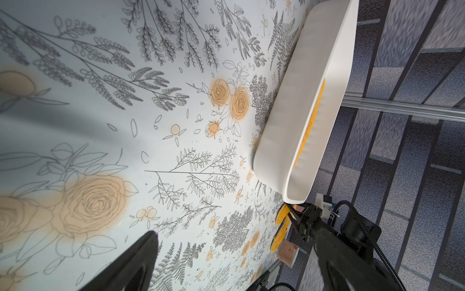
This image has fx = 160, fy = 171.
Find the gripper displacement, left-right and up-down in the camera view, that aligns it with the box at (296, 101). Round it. Translate 9 centimeters right and 3 centimeters up.
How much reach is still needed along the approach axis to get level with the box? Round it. It's 19 centimeters.
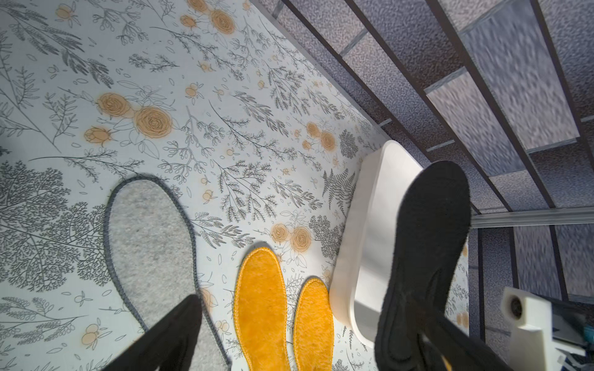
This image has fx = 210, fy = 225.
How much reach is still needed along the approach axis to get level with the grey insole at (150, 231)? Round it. It's 12 centimeters.
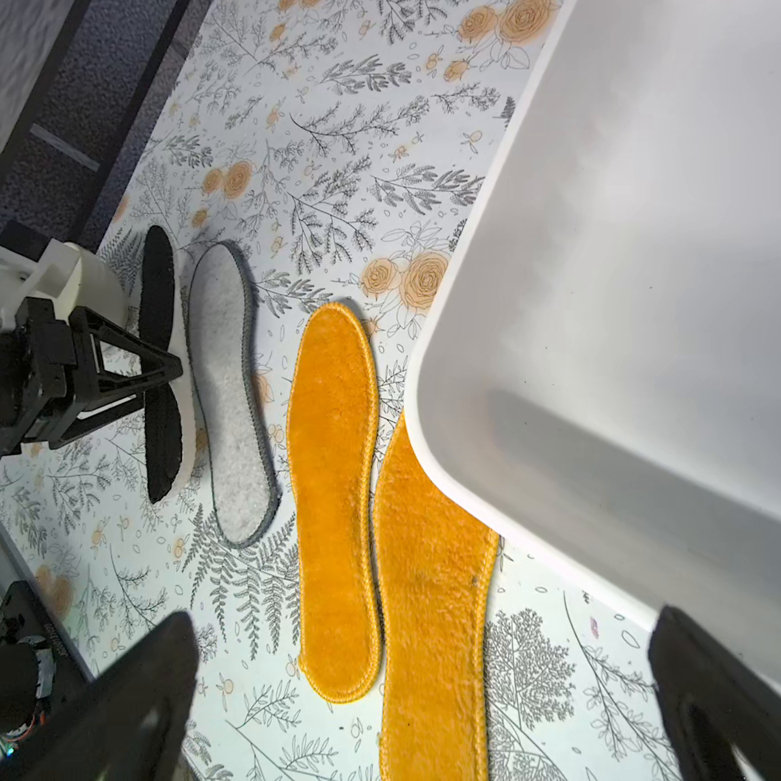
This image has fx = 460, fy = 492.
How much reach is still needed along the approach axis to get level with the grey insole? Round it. It's 26 centimeters.
